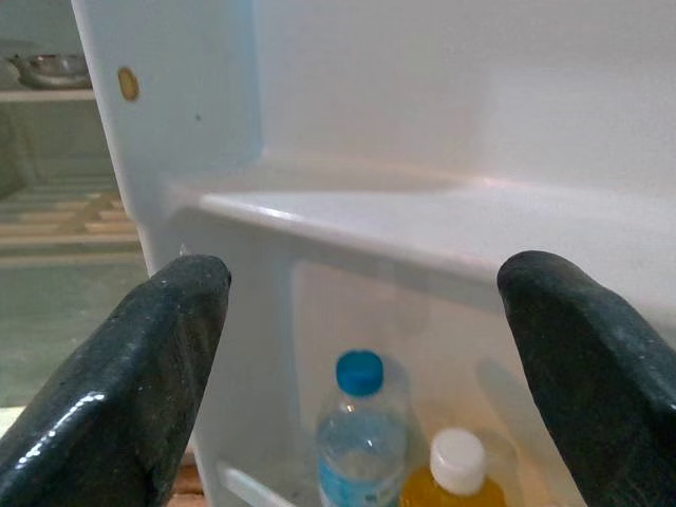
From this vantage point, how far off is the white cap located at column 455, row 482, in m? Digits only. 0.217
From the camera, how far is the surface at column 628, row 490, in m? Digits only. 0.062
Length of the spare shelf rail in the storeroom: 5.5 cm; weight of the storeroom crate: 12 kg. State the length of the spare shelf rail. The spare shelf rail is 5.5 cm long.
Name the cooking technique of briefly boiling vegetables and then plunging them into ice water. Blanching
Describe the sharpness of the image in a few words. Slightly soft and grainy
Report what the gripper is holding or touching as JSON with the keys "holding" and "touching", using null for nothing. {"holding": null, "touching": null}
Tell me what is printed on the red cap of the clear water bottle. The cap is blue, not red.
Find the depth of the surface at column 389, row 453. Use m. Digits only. 0.265
